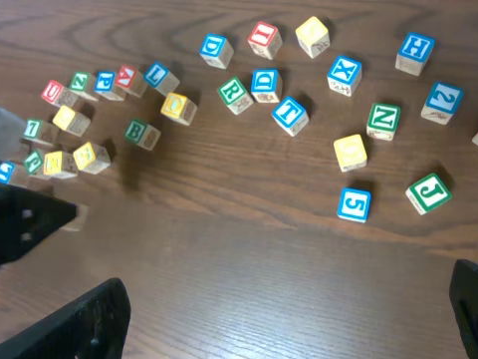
[request] If the gripper moved left, as seen from its wrist camera, would that carry it toward the yellow cube seen at (349,145)?
[reply] No.
[request] Trimming the picture strip by strip from its bottom, does the yellow cube seen at (349,145) survive longer than the blue-lettered cube seen at (354,208)?
[reply] Yes.
[request] Which of the blue-lettered cube seen at (354,208) or the yellow cube seen at (349,145) survives longer if the picture is cropped upward from its bottom?
[reply] The yellow cube.
[request] If the gripper and the blue-lettered cube seen at (354,208) were listed in the camera's left-to-right order, would the blue-lettered cube seen at (354,208) come last?
[reply] Yes.
